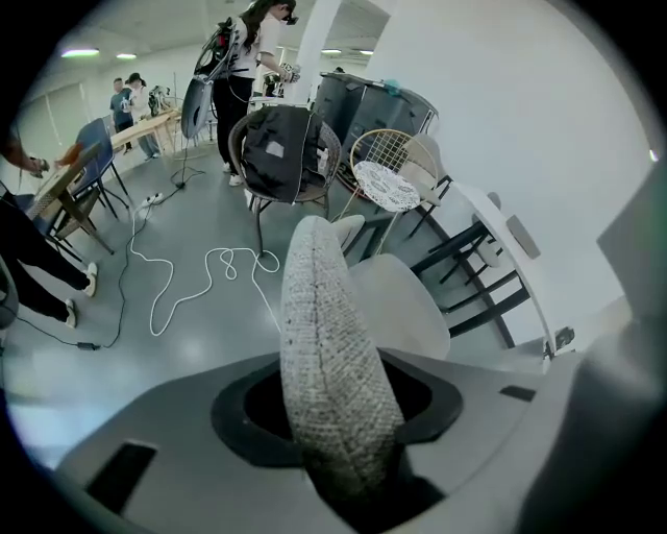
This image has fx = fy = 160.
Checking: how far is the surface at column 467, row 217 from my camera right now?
136.3 cm.
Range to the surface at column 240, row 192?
112.2 cm.
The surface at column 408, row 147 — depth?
102.1 cm.
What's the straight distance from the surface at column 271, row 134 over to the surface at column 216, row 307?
93.5 cm.
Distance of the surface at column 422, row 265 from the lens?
78.1 cm.
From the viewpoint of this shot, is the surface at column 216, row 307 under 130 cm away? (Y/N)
Y.
